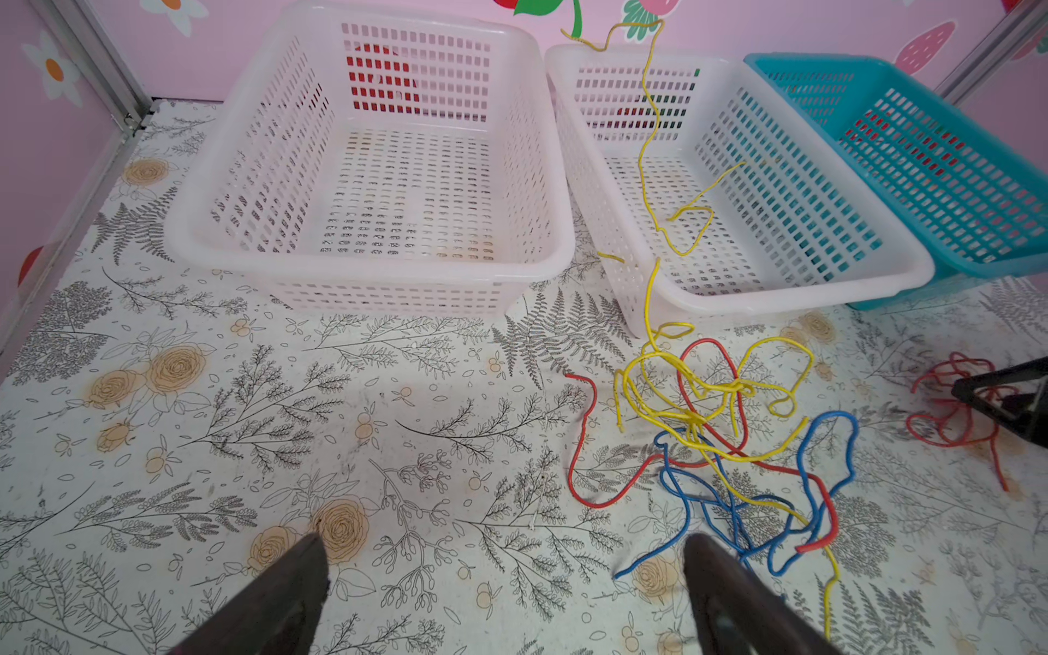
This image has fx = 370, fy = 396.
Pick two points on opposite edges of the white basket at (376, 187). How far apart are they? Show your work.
True size ≈ 26.5 cm
Edges: (201, 150), (563, 168)
Apparent size = √((563 - 201)² + (168 - 150)²) = 362 px
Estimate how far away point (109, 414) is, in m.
0.27
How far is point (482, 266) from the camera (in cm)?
24.2
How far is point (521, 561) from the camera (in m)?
0.26
